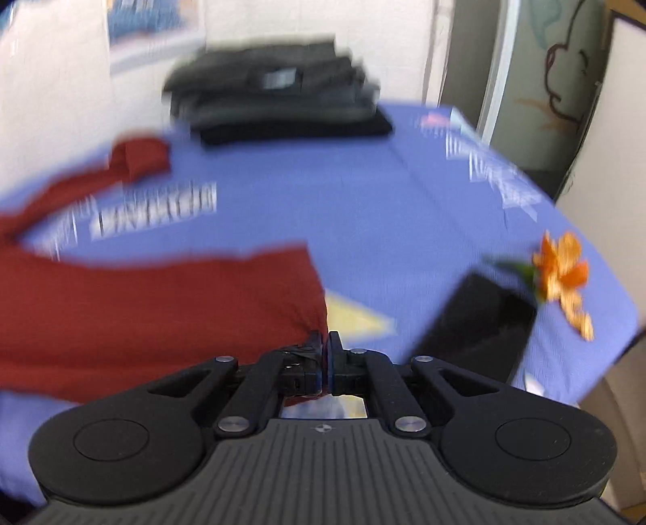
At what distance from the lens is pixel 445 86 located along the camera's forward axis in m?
0.60

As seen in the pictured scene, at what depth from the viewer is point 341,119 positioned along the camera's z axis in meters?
0.39

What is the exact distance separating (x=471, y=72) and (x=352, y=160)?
1.757 feet

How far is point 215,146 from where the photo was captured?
15.35 inches

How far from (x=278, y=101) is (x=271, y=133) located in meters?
0.05

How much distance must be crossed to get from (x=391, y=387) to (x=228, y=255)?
208 millimetres

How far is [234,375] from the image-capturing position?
0.275 feet

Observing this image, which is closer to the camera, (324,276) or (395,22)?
(324,276)

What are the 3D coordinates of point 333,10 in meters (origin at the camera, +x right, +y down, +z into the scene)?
(0.016, -0.504, 0.437)

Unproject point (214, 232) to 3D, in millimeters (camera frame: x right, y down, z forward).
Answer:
(-107, -32, 277)

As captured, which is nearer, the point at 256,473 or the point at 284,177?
the point at 256,473

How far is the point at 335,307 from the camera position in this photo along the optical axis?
0.704ft

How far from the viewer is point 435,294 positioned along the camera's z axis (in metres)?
0.22

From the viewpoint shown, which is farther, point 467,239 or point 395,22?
point 395,22

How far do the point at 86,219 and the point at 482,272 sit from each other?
449 mm

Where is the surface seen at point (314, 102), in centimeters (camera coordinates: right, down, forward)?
(-1.5, -22.1, 36.7)

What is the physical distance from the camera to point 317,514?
34 mm

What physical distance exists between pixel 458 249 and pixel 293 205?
16.9cm

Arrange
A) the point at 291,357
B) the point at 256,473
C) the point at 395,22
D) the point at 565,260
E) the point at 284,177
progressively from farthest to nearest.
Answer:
the point at 395,22, the point at 284,177, the point at 565,260, the point at 291,357, the point at 256,473

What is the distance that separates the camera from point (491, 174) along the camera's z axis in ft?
1.21

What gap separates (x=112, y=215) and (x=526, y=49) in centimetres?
98.1

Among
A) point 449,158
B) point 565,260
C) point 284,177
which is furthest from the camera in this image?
point 449,158

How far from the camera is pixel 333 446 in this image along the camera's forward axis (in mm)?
50
